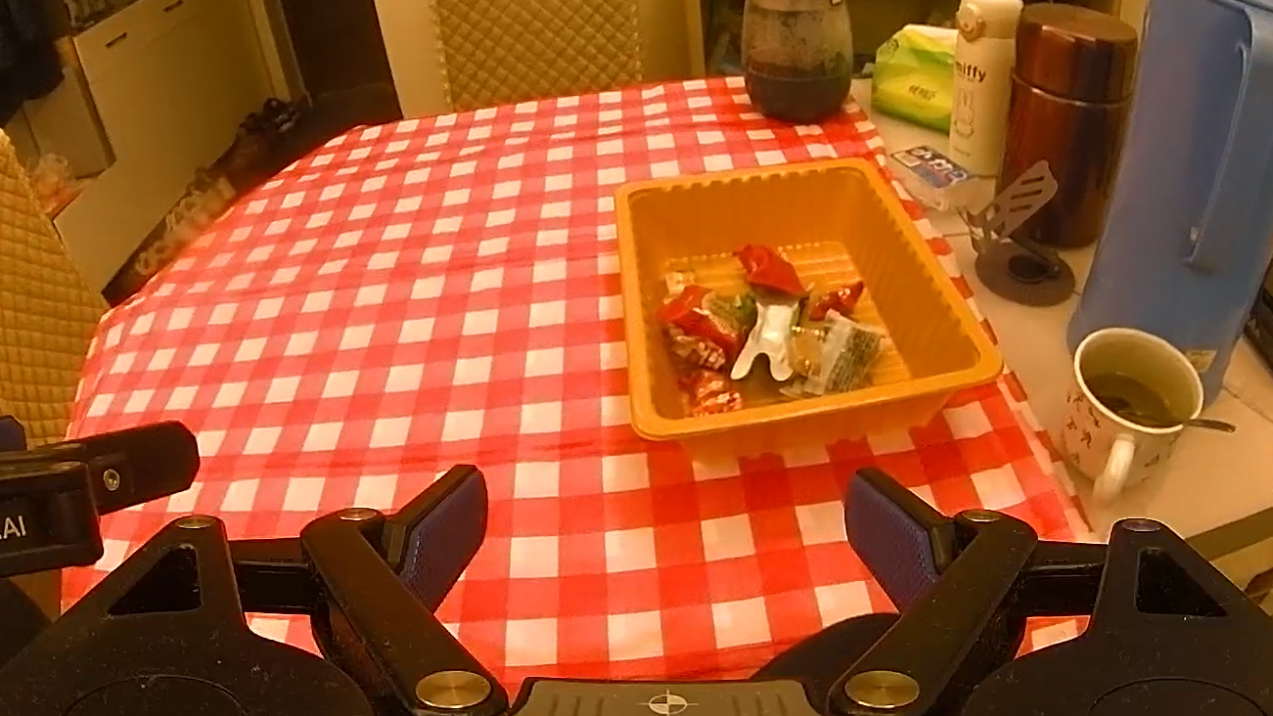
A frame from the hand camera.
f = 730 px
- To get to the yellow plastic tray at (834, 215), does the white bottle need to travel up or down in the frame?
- down
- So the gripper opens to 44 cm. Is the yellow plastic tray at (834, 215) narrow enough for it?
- yes
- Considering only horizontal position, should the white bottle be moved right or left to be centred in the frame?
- left
